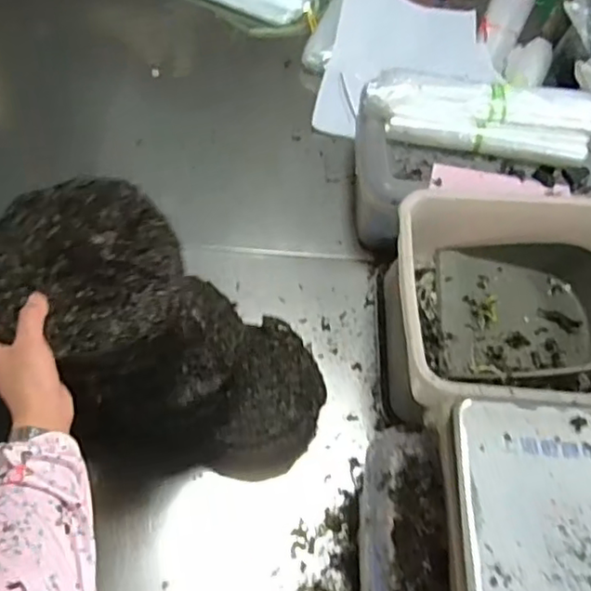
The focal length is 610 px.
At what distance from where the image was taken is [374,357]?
3.272 feet

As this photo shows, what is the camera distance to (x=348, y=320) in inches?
40.51

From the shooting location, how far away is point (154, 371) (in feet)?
2.430

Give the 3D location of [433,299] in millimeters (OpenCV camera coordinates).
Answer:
(198, 6, 903)

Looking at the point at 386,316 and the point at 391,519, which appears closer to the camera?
the point at 391,519

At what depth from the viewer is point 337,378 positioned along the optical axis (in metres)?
0.975

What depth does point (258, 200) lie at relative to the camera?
1.145 metres

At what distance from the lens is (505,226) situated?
3.040 feet

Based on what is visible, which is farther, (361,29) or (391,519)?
(361,29)

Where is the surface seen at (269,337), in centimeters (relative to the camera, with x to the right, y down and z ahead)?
(-3.8, 6.2, 89.2)

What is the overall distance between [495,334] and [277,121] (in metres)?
0.649

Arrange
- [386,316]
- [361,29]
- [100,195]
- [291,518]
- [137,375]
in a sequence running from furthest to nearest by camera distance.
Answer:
[361,29], [386,316], [291,518], [137,375], [100,195]

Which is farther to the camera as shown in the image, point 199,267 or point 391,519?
point 199,267

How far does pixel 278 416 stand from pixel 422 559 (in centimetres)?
25.5

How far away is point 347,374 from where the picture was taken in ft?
3.214

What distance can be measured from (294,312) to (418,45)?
0.755 meters

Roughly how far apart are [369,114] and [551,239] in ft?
1.161

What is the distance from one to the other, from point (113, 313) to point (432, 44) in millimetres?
1137

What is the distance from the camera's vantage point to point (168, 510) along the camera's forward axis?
0.834 m

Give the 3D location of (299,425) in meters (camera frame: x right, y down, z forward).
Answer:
(0.005, 0.177, 0.832)

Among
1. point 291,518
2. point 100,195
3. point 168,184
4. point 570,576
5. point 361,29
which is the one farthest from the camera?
point 361,29

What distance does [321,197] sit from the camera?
1160 millimetres

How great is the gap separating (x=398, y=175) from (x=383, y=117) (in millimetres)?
108
